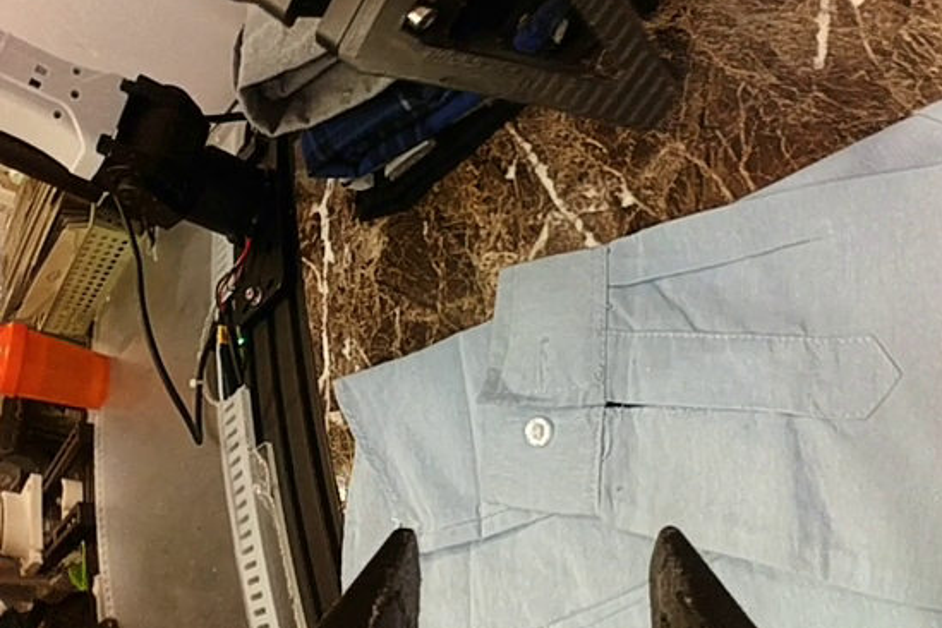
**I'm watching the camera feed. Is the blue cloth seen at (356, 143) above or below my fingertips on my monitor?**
In the image, the blue cloth seen at (356, 143) is above the fingertips.

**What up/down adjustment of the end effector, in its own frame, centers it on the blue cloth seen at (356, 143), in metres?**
I'd say 0.015 meters up.

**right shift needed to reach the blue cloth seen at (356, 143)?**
no

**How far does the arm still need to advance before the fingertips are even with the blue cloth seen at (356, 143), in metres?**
Estimated 0.226 meters.

